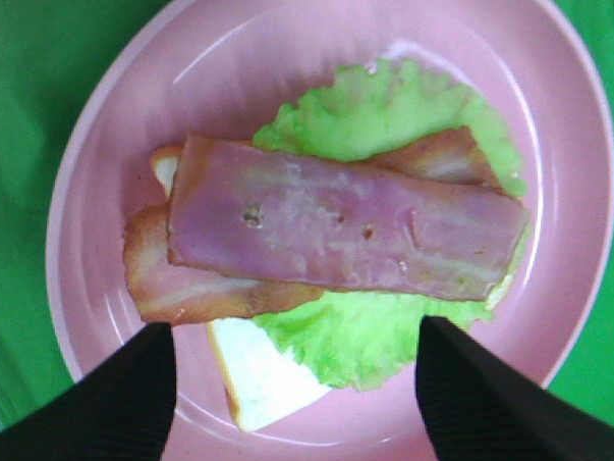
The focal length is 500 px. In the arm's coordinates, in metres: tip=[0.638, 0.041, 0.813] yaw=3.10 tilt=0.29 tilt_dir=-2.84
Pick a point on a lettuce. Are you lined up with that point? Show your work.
Lettuce: pixel (354, 339)
Going straight down, the gripper lands at: (250, 280)
Offset right in the image ~ 0.041 m
Offset up in the image ~ -0.029 m
Image right, in the arm's axes = (cos(yaw), sin(yaw)) = (cos(3.10), sin(3.10)) = (-0.999, 0.042)
Image up, in the arm's axes = (-sin(yaw), cos(yaw)) = (-0.042, -0.999)
Move = offset right * image right + offset up * image up = 0.041 * (-0.999, 0.042) + (-0.029) * (-0.042, -0.999) = (-0.040, 0.031) m
Target = tip + move = (0.638, 0.041) + (-0.040, 0.031) = (0.598, 0.072) m
Distance to move = sqrt((-0.040)**2 + 0.031**2) = 0.051 m
Lined up (within 0.02 m)? 0.051 >= 0.02, so no
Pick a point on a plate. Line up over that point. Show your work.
Plate: pixel (212, 66)
Going straight down, the gripper lands at: (250, 280)
Offset right in the image ~ -0.009 m
Offset up in the image ~ 0.067 m
Image right, in the arm's axes = (cos(yaw), sin(yaw)) = (cos(3.10), sin(3.10)) = (-0.999, 0.042)
Image up, in the arm's axes = (-sin(yaw), cos(yaw)) = (-0.042, -0.999)
Move = offset right * image right + offset up * image up = -0.009 * (-0.999, 0.042) + 0.067 * (-0.042, -0.999) = (0.006, -0.067) m
Target = tip + move = (0.638, 0.041) + (0.006, -0.067) = (0.644, -0.026) m
Distance to move = sqrt(0.006**2 + (-0.067)**2) = 0.067 m
Lined up to begin with (within 0.02 m)? 0.067 >= 0.02, so no
